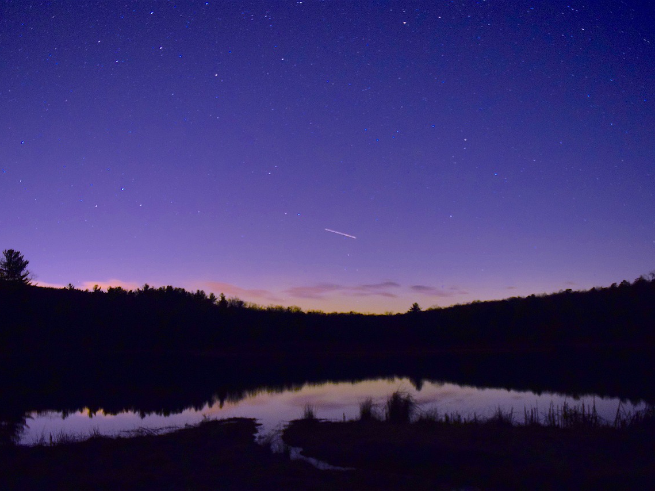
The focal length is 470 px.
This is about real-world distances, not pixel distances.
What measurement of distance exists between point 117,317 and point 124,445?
64.3m

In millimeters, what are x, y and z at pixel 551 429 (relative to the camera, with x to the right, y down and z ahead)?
(6345, 5220, 13424)

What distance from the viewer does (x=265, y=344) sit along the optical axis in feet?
246

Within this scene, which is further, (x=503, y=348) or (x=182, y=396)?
(x=503, y=348)

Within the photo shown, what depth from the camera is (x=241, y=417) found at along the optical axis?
19287 mm

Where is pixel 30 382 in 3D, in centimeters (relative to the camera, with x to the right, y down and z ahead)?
(-2124, 979, 3370)

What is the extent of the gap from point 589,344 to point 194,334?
59259mm

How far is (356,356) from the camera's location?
6577 cm

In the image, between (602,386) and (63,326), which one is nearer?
(602,386)

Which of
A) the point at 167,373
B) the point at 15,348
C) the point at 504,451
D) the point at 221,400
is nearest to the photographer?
the point at 504,451

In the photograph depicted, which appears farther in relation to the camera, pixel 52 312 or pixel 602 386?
pixel 52 312

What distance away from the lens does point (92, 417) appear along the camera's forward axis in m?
21.0

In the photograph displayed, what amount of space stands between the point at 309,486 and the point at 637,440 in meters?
8.27

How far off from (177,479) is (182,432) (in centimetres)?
626

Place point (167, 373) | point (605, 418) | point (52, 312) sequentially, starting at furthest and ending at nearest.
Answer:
point (52, 312) > point (167, 373) > point (605, 418)

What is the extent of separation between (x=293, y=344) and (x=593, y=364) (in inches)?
1770

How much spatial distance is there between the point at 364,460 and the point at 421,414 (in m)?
6.05

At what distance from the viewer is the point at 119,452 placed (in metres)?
11.8

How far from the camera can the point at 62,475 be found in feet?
30.8

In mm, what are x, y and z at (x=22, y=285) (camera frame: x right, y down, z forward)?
(-37676, 4951, 58088)

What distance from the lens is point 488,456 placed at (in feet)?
34.8

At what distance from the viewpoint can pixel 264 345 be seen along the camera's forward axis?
7443 centimetres

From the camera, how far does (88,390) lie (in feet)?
100
